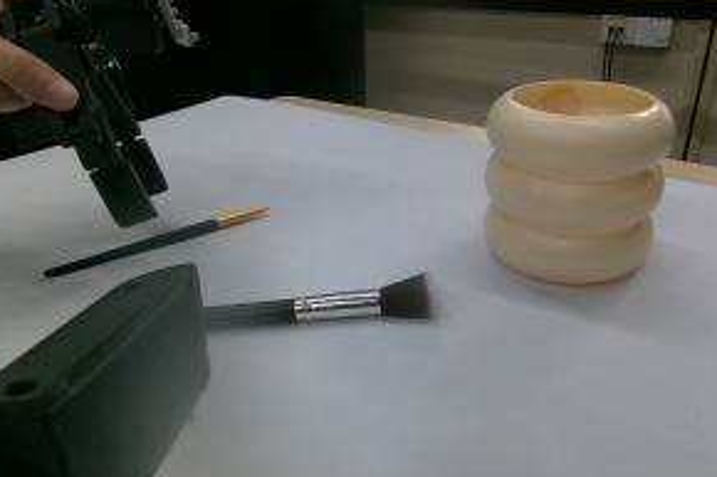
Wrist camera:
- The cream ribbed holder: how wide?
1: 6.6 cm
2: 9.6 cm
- 2
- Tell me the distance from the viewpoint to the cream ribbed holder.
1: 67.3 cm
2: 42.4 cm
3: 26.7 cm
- 3
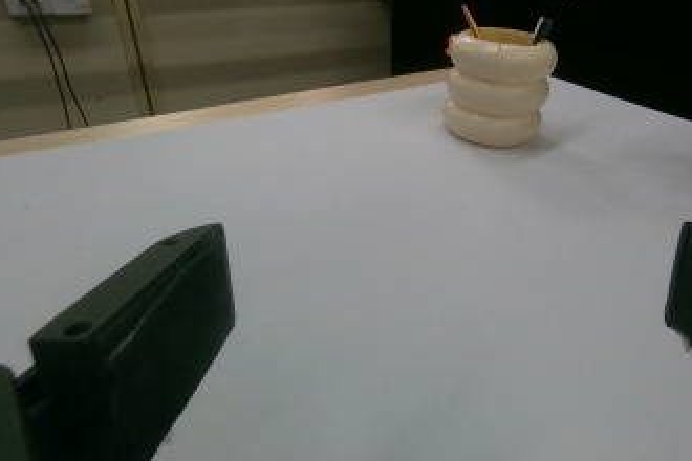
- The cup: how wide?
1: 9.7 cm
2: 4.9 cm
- 1
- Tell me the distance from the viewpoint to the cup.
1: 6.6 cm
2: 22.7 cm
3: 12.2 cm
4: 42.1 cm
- 4
